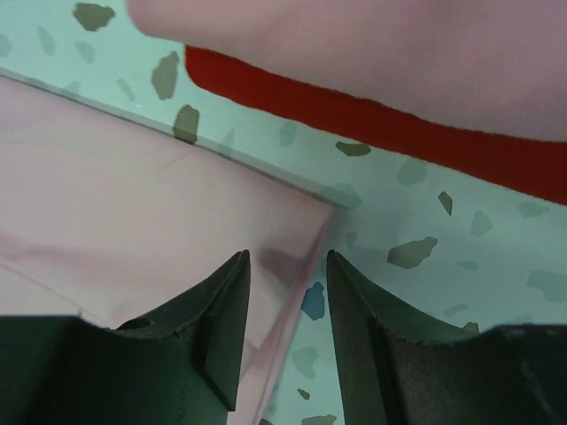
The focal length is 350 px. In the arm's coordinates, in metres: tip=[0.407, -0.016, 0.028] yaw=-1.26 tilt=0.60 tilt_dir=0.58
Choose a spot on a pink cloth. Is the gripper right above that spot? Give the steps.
Pink cloth: at (120, 214)
Going straight down, the gripper lands at: (294, 245)
Offset right in the image: about -0.091 m
Offset up in the image: about 0.010 m
Image right, in the arm's axes = (cos(yaw), sin(yaw)) = (cos(-1.26), sin(-1.26)) = (0.306, -0.952)
Image up, in the arm's axes = (-sin(yaw), cos(yaw)) = (0.952, 0.306)
Move = offset right * image right + offset up * image up = -0.091 * (0.306, -0.952) + 0.010 * (0.952, 0.306) = (-0.018, 0.090) m
New position = tip + move = (0.407, -0.016) + (-0.018, 0.090) = (0.389, 0.074) m
Distance to move = sqrt((-0.018)^2 + 0.090^2) = 0.092 m
Lined up (within 0.02 m)? 0.092 >= 0.02, so no
